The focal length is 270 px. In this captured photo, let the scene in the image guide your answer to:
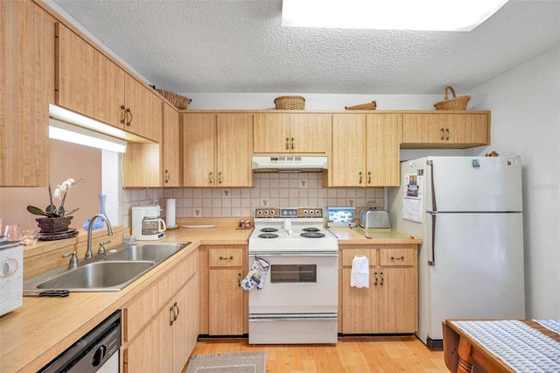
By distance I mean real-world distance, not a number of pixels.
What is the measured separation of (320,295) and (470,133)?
2.27 m

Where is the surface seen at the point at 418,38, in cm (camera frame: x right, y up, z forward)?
(102, 109, 195)

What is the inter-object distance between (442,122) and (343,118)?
104cm

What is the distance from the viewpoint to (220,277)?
2.41 m

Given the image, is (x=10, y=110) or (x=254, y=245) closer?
(x=10, y=110)

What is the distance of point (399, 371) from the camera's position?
2.04m

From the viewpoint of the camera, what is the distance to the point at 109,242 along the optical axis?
2025mm

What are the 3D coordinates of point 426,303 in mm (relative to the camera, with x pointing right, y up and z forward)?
(1291, -1029, 2344)

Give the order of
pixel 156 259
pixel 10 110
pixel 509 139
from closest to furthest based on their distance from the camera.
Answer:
pixel 10 110, pixel 156 259, pixel 509 139

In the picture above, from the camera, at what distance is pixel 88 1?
1.59 metres

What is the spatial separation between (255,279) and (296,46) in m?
1.93

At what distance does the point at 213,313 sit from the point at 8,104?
207 cm

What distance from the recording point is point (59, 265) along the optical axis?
157 cm

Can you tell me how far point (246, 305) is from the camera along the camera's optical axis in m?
2.41

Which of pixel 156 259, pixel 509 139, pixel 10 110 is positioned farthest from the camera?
pixel 509 139

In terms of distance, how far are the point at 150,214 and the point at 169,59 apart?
1369mm

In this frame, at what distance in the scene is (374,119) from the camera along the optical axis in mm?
2785

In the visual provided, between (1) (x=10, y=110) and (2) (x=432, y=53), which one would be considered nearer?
(1) (x=10, y=110)

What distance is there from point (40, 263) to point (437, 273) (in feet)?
9.24

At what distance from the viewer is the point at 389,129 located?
9.14 ft

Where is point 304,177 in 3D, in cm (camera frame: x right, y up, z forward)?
(29, 11, 311)

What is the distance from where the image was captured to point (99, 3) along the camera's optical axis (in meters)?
1.60

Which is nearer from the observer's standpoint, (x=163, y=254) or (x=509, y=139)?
(x=163, y=254)
